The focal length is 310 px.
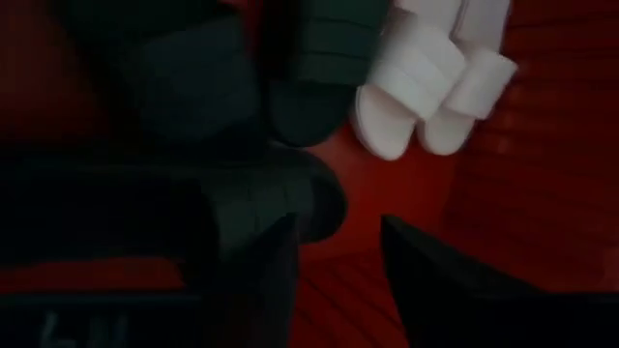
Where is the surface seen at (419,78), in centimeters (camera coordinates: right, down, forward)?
(9.5, -8.8, 27.7)

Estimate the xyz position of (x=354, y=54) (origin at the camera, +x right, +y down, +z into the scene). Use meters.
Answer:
(0.034, -0.099, 0.251)

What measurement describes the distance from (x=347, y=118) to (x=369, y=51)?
7.1 centimetres

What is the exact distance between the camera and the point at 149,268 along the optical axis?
0.786 ft

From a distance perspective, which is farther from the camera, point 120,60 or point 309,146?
point 309,146

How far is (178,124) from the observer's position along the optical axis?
0.605 ft

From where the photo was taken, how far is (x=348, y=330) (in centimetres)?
26.0

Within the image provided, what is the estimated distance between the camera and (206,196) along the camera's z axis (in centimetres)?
17.7

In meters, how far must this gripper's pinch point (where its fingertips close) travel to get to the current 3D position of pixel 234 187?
0.096

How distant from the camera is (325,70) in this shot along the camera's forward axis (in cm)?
24.1

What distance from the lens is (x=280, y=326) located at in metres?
0.076

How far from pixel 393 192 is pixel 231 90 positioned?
10.19 inches

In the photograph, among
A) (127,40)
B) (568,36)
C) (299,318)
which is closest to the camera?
(127,40)

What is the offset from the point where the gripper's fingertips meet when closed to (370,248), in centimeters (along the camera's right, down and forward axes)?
(6.3, 6.9, 27.5)

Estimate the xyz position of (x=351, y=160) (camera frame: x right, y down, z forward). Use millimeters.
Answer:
(43, -18, 338)

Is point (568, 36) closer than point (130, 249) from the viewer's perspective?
No

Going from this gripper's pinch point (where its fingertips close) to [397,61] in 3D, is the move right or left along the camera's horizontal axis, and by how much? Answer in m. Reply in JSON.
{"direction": "right", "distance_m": 0.064}

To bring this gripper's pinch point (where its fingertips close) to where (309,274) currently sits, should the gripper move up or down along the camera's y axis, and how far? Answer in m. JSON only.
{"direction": "down", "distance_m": 0.080}

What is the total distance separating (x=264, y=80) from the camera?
9.35 inches

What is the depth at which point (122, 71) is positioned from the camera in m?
0.164

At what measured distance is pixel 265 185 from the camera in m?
0.197

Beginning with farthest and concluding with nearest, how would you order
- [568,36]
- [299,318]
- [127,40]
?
[568,36] → [299,318] → [127,40]

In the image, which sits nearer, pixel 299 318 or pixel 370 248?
pixel 299 318

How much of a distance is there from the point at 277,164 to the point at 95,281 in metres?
0.155

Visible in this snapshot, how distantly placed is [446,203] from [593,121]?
0.639 ft

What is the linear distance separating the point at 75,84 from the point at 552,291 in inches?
19.70

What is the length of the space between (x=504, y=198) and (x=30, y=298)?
0.470m
